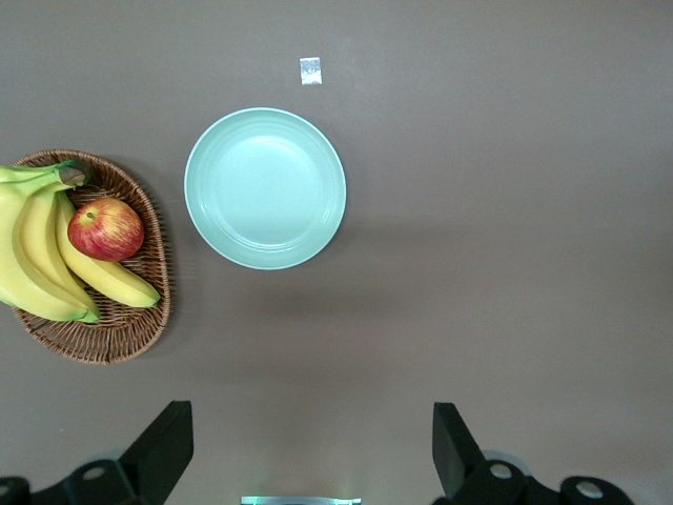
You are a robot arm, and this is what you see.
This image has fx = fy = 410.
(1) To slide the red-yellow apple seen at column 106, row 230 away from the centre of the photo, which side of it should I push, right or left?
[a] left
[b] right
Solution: [b] right
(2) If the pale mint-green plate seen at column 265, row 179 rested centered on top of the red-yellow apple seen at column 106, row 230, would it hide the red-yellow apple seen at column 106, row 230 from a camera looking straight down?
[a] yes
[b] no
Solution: [a] yes
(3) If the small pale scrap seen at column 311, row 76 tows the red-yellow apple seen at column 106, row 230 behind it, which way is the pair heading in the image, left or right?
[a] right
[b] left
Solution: [a] right
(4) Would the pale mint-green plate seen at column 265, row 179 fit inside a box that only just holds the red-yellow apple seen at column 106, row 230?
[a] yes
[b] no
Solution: [b] no
